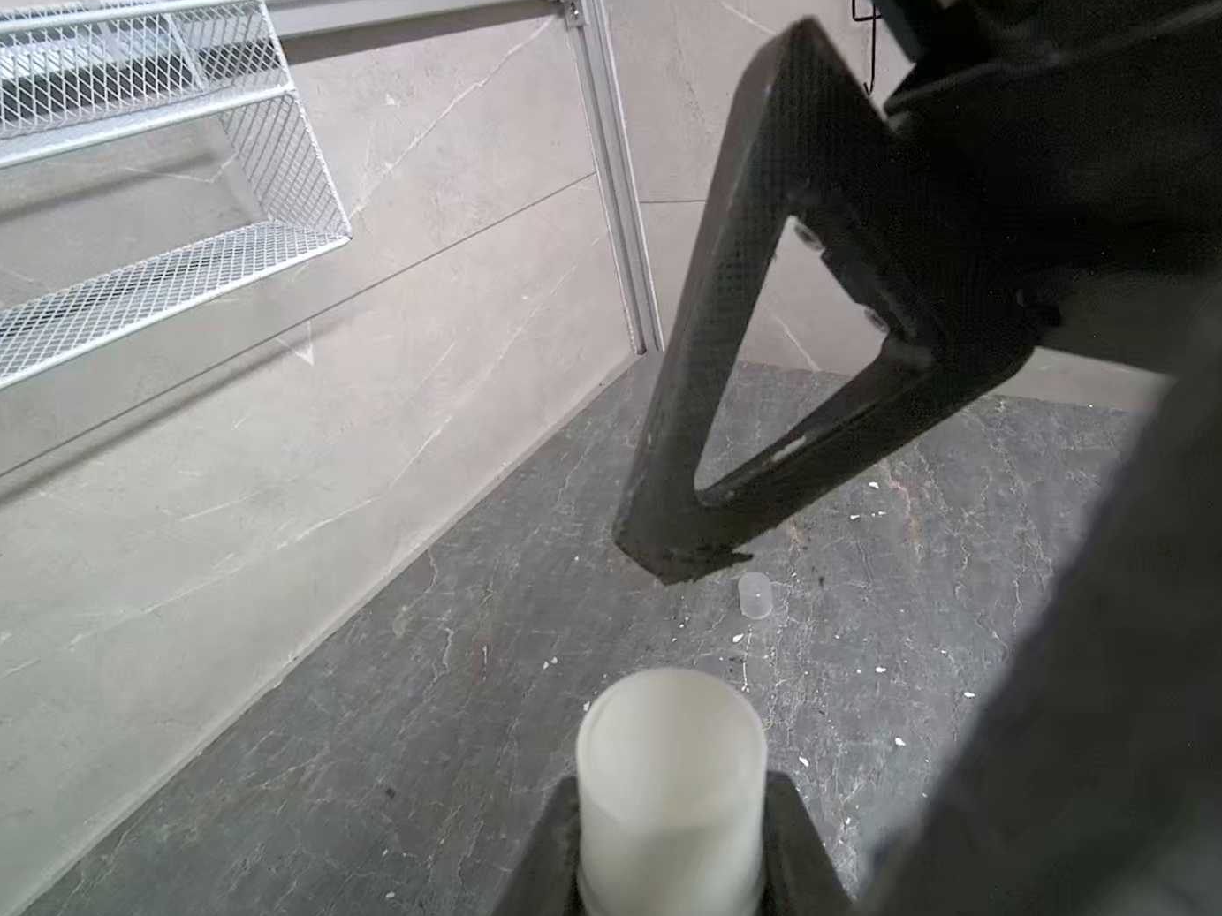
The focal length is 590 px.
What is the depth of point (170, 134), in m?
0.410
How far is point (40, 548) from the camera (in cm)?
39.0
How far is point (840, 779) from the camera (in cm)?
36.5
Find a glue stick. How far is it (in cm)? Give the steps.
Location: (670, 730)
Edges: (579, 852), (762, 852)
Span in the image = 762 - 579 = 183 px
Real span ≈ 2.2 cm
Depth = focal length × real span / span in the image = 590 × 2.2 / 183 = 7.1 cm
